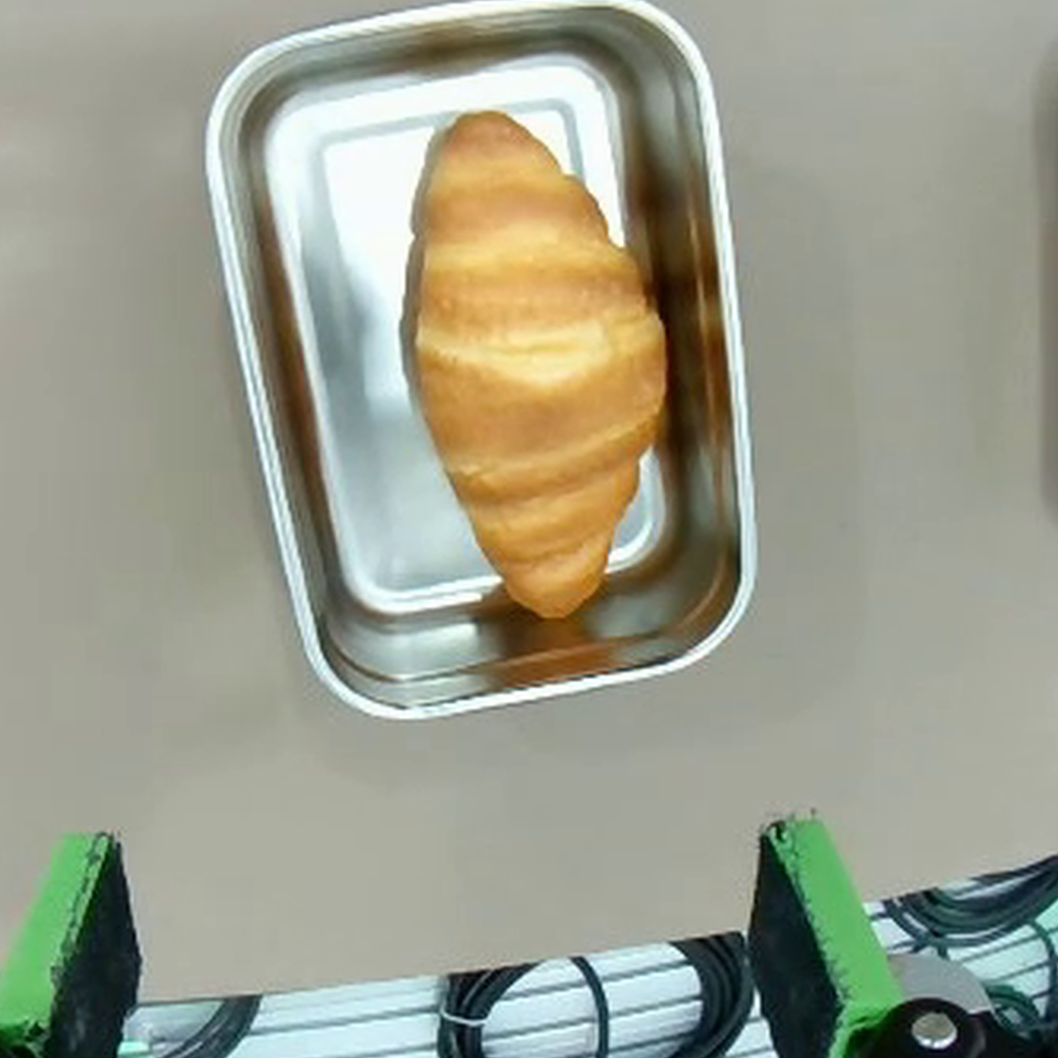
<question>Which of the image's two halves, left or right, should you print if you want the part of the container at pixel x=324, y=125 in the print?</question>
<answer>Left</answer>
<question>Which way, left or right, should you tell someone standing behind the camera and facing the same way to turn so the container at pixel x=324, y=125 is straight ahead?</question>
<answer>Left</answer>
